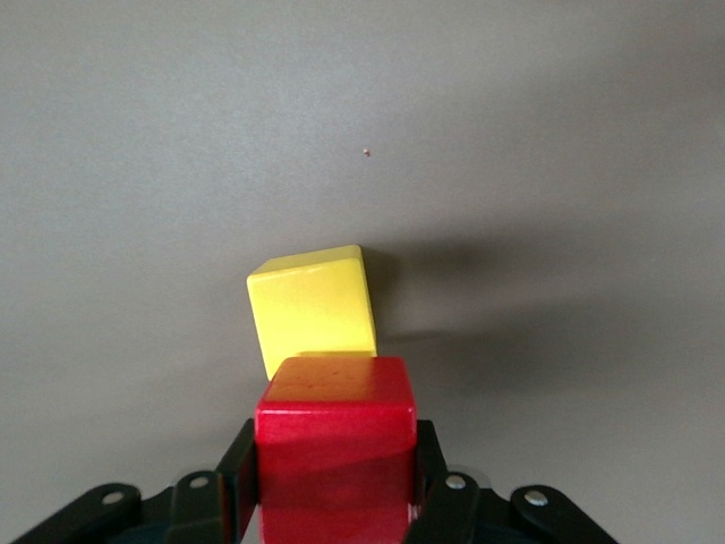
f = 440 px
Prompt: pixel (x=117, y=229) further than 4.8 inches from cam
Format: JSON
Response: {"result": true}

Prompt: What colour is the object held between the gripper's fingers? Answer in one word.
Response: Red

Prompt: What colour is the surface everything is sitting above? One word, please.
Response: Grey

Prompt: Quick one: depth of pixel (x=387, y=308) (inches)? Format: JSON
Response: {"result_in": 9.3}

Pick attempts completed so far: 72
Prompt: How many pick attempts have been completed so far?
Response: 72 attempts

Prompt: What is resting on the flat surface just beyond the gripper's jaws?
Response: a yellow cube

